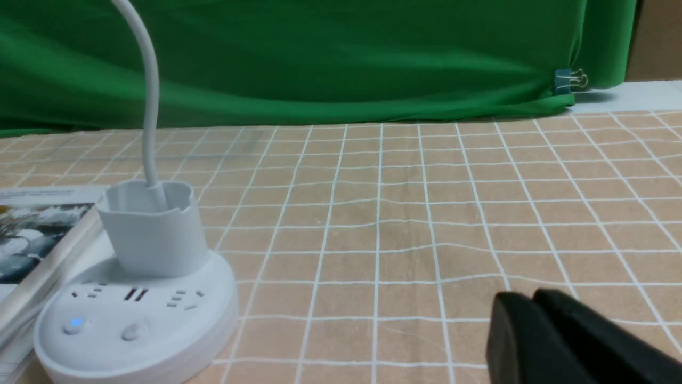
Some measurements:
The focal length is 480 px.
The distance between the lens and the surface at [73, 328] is 30.5 centimeters.
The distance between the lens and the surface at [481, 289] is 37.7 centimeters.
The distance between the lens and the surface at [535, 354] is 9.0 centimeters.
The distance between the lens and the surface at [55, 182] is 58.4 centimeters.
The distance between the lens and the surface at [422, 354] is 32.5 centimeters.
